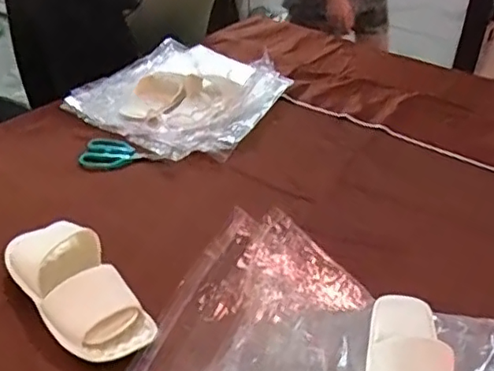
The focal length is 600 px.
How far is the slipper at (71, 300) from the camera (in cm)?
74.1
